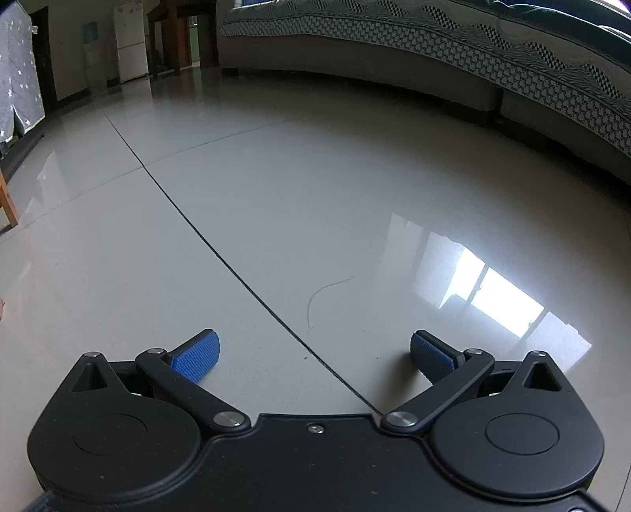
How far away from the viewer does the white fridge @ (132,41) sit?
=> 2417 millimetres.
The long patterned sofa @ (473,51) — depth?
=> 463 millimetres.
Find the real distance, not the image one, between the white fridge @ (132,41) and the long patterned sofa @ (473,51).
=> 4106 millimetres.
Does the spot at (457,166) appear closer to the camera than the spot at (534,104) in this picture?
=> Yes.
